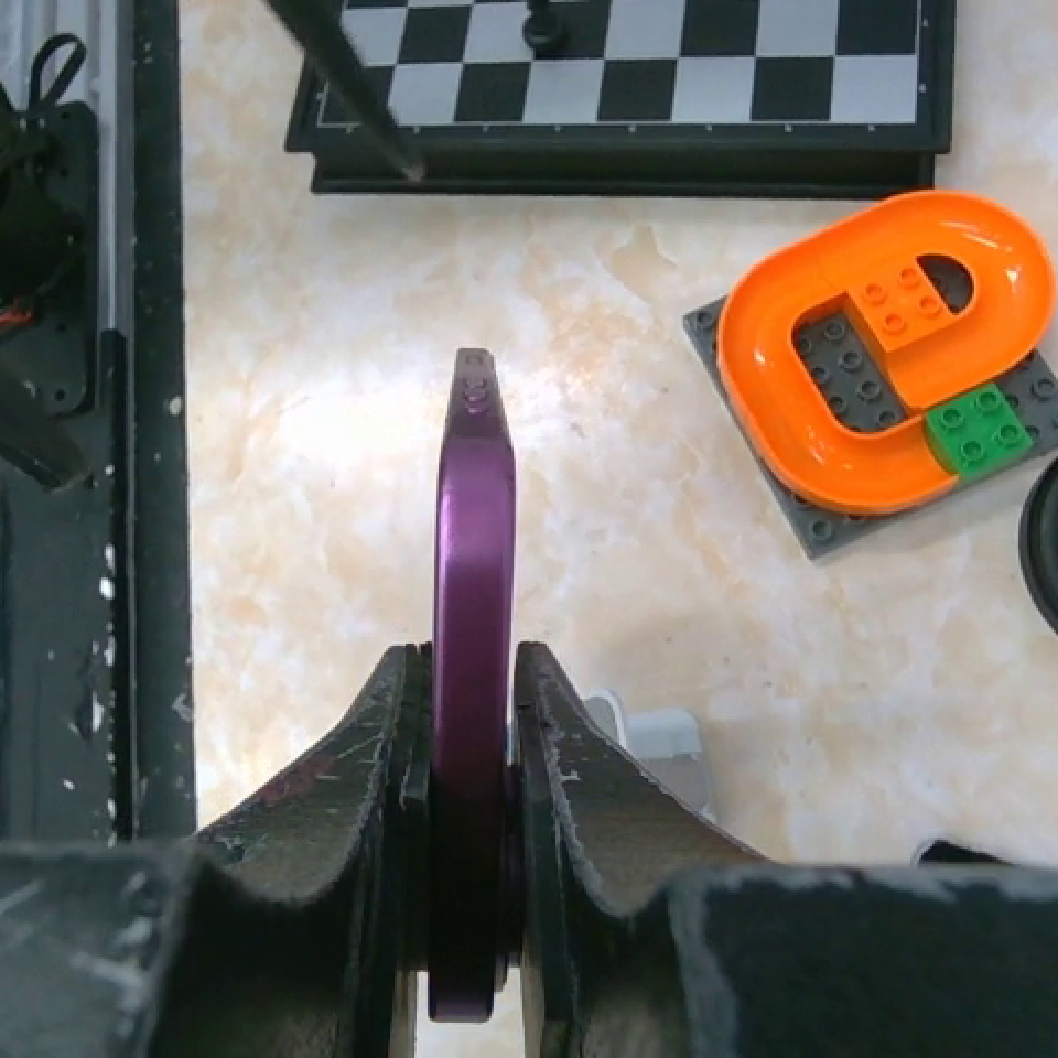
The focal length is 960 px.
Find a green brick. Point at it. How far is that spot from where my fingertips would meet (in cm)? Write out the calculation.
Where the fingertips would meet: at (475, 667), depth ~ 14.9 cm
Green brick: at (977, 439), depth ~ 38.4 cm
Ahead = object depth - fingertip depth = 38.4 - 14.9 = 23.5 cm
Right of the fingertips ~ 19.7 cm
Down from the fingertips ~ -5.9 cm
Straight-line distance = sqrt(ahead**2 + right**2 + down**2) = sqrt(23.5**2 + 19.7**2 + (-5.9)**2) = 31.2 cm
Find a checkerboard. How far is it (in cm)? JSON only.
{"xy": [717, 65], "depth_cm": 44.5}
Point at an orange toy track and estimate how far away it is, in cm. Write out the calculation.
Location: (847, 274)
Edges: (743, 428), (1053, 281)
Size in the image = sqrt((1053 - 743)**2 + (428 - 281)**2) = 343 px
Physical size ~ 14.3 cm
Depth = focal length * physical size / size in the image = 960 * 14.3 / 343 = 40.0 cm
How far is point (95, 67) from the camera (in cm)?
56.8
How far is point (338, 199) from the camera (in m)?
0.51
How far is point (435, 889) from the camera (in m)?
0.10
